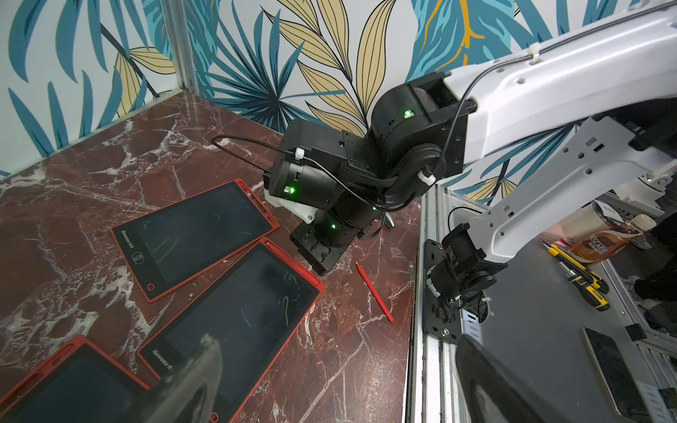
Operator: how far the writing tablet at x=172, y=243 from gripper fingers
Robot: It's 40.1 cm.
Operator: how far is the red stylus away from the gripper tips
Robot: Distance is 35.6 cm.
